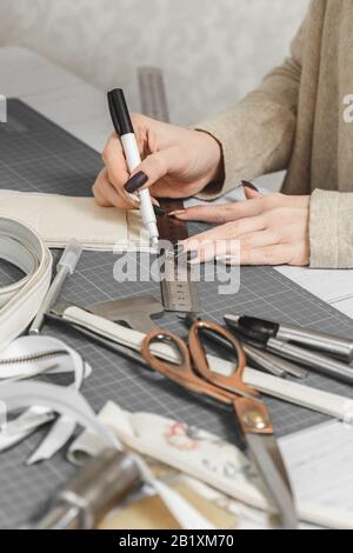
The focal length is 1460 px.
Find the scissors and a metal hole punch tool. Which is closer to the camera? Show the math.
Scissors: pixel (228, 395), depth ≈ 110.0 cm
Metal hole punch tool: pixel (92, 493), depth ≈ 99.3 cm
Compare the depths: 99.3 < 110.0
Answer: metal hole punch tool
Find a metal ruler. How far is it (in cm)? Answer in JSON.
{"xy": [167, 225], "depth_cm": 137.0}
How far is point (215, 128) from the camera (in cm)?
148.6
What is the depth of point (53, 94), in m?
1.735
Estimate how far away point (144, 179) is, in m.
1.339
